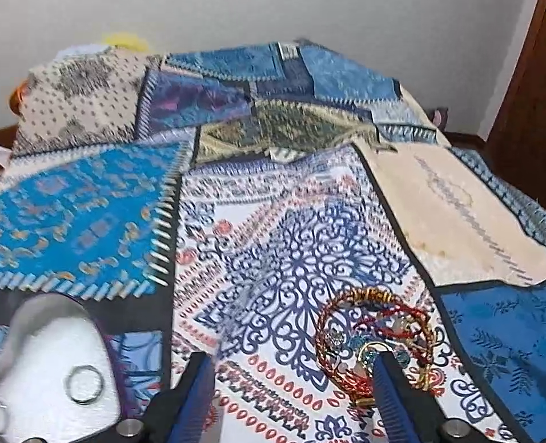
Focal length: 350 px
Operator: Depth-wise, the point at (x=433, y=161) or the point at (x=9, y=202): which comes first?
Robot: the point at (x=9, y=202)
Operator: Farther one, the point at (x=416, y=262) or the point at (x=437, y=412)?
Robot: the point at (x=416, y=262)
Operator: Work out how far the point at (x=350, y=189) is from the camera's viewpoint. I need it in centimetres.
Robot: 25.9 centimeters
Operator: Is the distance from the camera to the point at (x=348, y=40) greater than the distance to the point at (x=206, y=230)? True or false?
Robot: true
